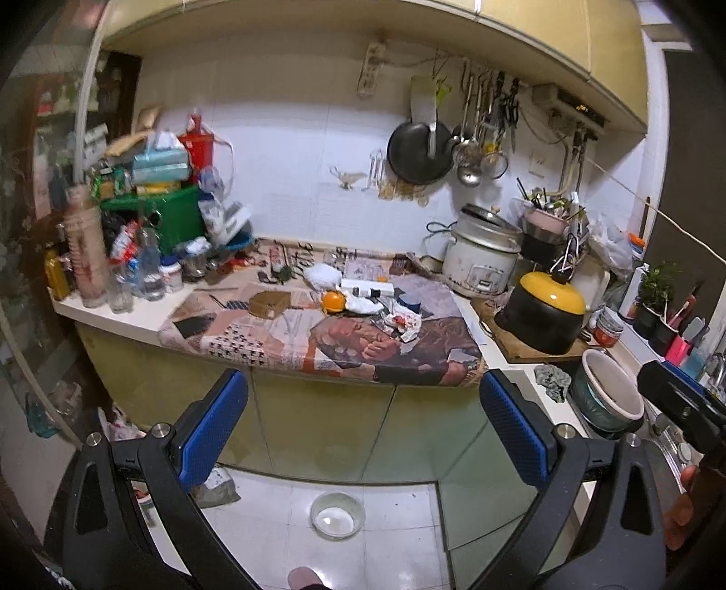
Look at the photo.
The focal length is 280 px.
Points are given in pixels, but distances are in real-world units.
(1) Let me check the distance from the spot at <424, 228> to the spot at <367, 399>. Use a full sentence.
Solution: The segment joining the spot at <424, 228> and the spot at <367, 399> has a length of 65.5 cm.
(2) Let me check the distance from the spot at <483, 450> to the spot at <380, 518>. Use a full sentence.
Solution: The segment joining the spot at <483, 450> and the spot at <380, 518> has a length of 51.4 cm.
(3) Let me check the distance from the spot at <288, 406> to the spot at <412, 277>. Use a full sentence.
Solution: The segment joining the spot at <288, 406> and the spot at <412, 277> has a length of 58.6 cm.
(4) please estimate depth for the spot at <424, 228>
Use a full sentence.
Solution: Along the camera's viewing axis, the spot at <424, 228> is 100.5 cm out.
